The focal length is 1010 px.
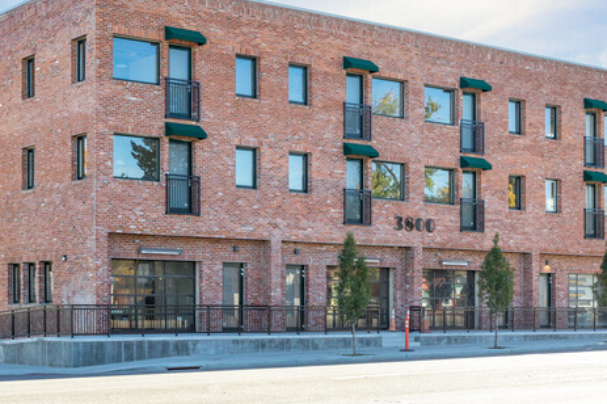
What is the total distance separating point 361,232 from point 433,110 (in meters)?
6.21

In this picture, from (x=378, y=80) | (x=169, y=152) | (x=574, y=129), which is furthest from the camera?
(x=574, y=129)

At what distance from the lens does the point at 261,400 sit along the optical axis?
15854mm

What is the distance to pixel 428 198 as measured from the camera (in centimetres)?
3832

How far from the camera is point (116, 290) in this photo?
30.0 m

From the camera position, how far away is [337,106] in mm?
35210

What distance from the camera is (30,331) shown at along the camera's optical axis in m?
30.8

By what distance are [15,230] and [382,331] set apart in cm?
1298

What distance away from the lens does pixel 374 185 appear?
36463 millimetres

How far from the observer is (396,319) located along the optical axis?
37.2m

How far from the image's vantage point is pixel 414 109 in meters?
37.6

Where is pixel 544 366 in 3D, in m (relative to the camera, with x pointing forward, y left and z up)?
(24.13, -5.65, -3.86)

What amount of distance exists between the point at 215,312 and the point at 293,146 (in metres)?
6.23

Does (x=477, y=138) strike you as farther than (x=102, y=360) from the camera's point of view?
Yes

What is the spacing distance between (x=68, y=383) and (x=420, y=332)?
1917 cm

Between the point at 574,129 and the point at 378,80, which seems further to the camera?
the point at 574,129

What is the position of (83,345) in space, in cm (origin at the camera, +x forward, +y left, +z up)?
(2614, 572, -373)

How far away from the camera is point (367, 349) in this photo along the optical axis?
104 feet

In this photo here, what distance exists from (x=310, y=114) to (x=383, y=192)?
446 cm

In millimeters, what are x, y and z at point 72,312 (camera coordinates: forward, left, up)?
(27188, 6234, -2996)

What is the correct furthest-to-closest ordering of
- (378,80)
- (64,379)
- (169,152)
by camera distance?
(378,80), (169,152), (64,379)

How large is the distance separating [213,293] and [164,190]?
3.76 meters

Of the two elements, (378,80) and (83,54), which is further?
(378,80)
